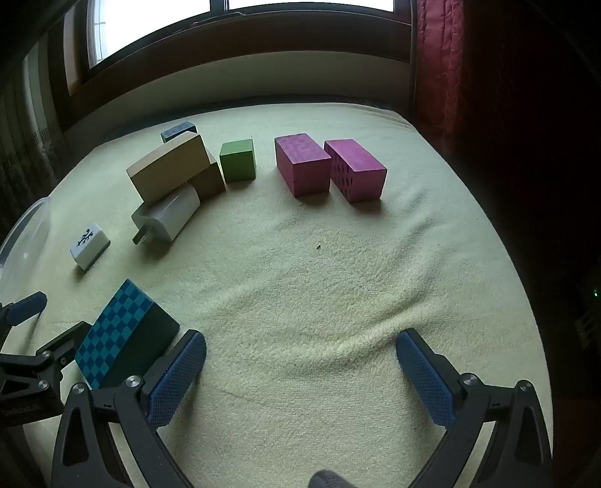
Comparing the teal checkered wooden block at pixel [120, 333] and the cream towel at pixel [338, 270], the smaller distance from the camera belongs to the teal checkered wooden block.
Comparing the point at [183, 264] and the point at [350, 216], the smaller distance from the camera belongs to the point at [183, 264].
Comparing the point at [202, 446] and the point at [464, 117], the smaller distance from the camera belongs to the point at [202, 446].
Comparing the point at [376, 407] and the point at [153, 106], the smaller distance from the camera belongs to the point at [376, 407].
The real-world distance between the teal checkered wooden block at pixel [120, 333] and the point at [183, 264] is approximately 73 millimetres.
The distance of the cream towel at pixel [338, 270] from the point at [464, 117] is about 343 millimetres.
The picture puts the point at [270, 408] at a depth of 97 millimetres.
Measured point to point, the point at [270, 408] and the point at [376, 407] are 52 millimetres apart.
